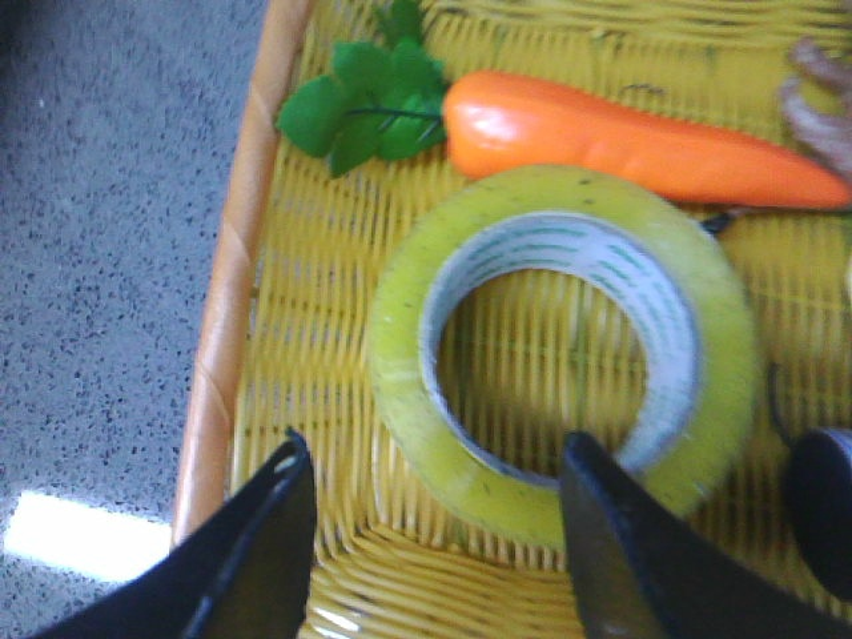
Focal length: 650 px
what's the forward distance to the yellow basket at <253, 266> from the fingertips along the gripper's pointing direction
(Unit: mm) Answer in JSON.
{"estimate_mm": 94}

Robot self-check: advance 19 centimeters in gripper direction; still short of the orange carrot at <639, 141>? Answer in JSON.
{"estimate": false}

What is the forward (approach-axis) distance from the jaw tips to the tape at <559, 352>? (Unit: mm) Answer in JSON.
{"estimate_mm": 121}

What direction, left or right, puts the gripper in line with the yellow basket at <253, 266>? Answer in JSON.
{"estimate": "left"}

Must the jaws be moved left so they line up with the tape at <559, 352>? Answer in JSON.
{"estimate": false}

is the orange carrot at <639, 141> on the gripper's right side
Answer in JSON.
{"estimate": true}

